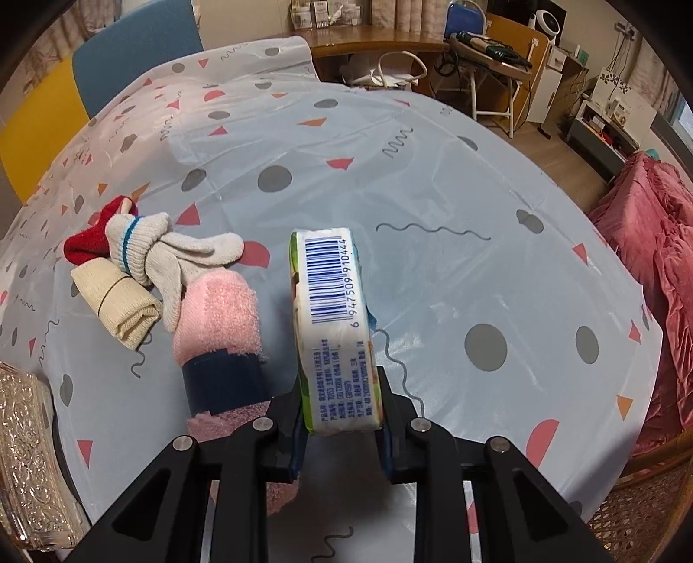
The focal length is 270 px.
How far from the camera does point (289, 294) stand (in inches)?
6.57

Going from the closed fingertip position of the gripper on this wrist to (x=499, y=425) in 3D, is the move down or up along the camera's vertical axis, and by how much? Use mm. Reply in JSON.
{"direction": "down", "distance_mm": 36}

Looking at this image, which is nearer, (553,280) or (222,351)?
(222,351)

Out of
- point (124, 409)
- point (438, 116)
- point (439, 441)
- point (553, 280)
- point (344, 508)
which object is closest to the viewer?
point (439, 441)

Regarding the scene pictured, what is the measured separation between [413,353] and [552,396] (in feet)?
0.35

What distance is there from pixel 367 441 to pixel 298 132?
0.956 feet

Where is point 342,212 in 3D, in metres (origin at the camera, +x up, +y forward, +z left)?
(0.069, 0.194, -0.001)

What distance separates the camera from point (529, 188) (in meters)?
0.21

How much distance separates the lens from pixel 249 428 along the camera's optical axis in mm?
71

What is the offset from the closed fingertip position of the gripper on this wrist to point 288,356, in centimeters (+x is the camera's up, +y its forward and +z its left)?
(0.5, 2.1, 3.1)

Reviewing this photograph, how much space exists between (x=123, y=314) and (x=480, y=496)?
20.9cm

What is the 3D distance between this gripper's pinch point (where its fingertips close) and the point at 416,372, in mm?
45

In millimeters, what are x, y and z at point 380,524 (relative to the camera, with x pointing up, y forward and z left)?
(-121, 107, -22)

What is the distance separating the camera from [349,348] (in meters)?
0.08

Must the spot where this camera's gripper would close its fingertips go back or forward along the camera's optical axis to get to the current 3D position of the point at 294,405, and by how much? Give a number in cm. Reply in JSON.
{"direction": "back", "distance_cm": 4.6}

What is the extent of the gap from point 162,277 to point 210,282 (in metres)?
0.06

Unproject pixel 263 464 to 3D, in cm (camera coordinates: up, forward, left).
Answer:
(-4.4, 6.1, 2.1)

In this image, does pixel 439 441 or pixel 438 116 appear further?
pixel 438 116

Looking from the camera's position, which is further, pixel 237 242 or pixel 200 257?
pixel 237 242

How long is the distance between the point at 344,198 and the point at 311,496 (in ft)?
0.68

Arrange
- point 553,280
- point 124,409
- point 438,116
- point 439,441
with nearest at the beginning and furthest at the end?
point 439,441 → point 124,409 → point 553,280 → point 438,116

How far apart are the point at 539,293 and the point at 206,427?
22.7 centimetres

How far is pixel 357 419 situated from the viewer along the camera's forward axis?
0.242ft

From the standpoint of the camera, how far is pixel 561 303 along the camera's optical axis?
15.5 cm

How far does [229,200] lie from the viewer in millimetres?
204

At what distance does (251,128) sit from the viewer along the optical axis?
0.824ft

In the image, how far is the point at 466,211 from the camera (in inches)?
7.53
